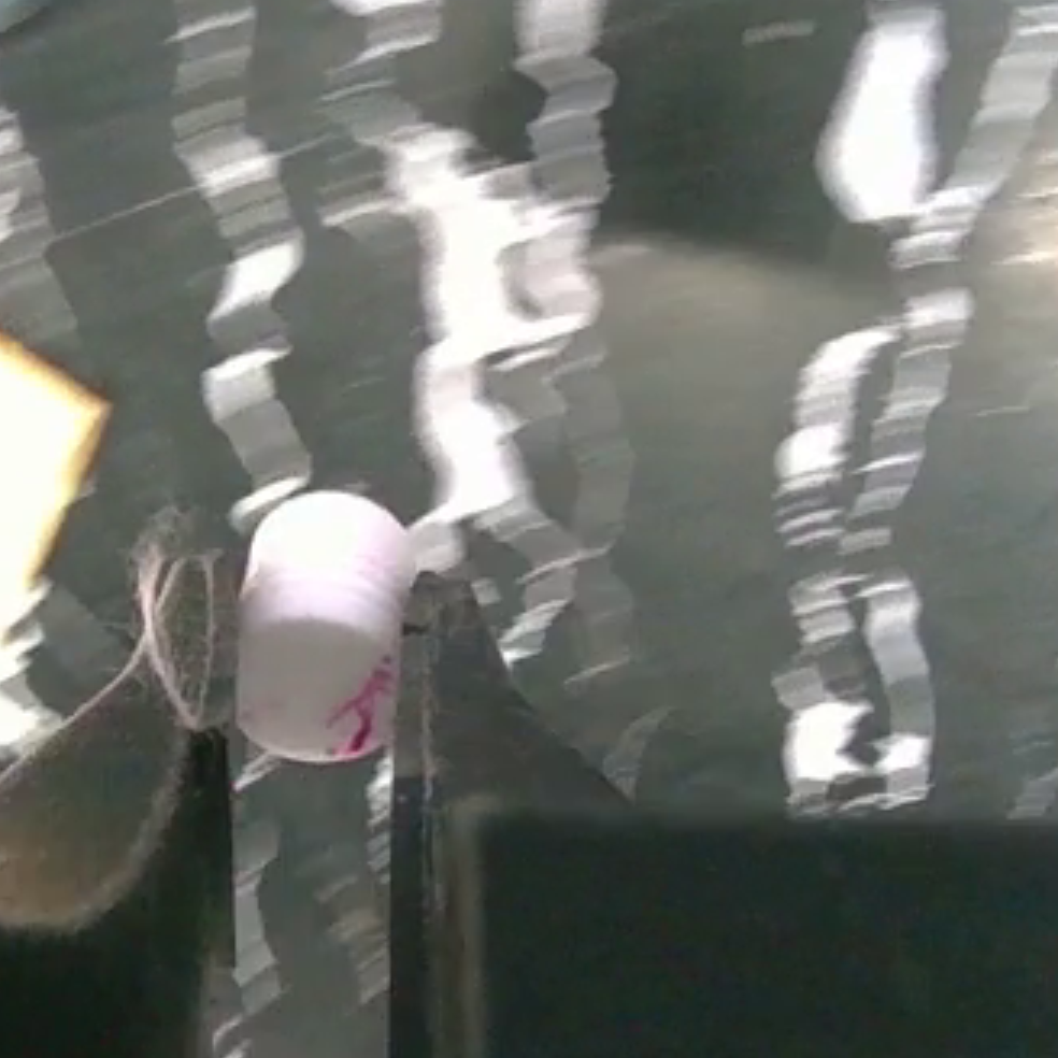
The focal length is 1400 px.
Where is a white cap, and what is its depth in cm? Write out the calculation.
Location: (327, 549)
Edge pixels: (303, 758), (340, 496)
Apparent size = sqrt((340 - 303)^2 + (758 - 496)^2) = 265 px
Actual size ≈ 2.8 cm
Depth = focal length * actual size / apparent size = 1400 * 2.8 / 265 = 14.8 cm
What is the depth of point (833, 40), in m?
0.177
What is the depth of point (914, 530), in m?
0.206
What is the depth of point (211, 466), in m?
0.240
